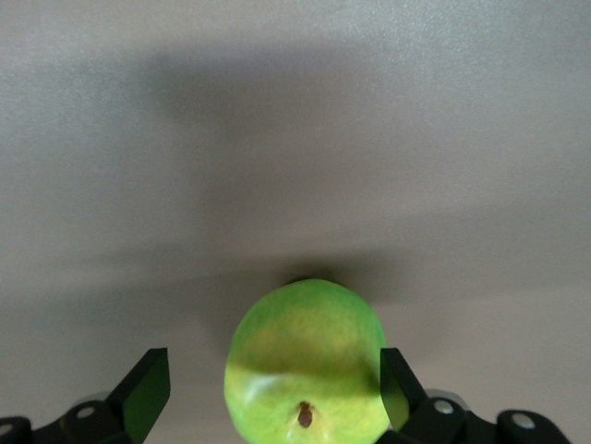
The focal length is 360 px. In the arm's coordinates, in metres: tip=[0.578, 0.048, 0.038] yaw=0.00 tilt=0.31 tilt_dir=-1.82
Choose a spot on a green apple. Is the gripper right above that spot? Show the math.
Green apple: pixel (302, 378)
Spot straight below the gripper: (274, 353)
Offset right in the image ≈ 0.014 m
Offset up in the image ≈ 0.007 m, after correcting for the viewing angle (in raw pixels, the point is below the landing spot)
Image right, in the arm's axes = (cos(yaw), sin(yaw)) = (cos(0.00), sin(0.00)) = (1.000, 0.000)
Image up, in the arm's axes = (-sin(yaw), cos(yaw)) = (0.000, 1.000)
Move = offset right · image right + offset up · image up = 0.014 · (1.000, 0.000) + 0.007 · (0.000, 1.000) = (0.014, 0.007) m
Target = tip + move = (0.578, 0.048) + (0.014, 0.007) = (0.592, 0.055) m
Distance to move = √(0.014² + 0.007²) = 0.016 m
Lined up (within 0.02 m)? 0.016 < 0.02, so yes
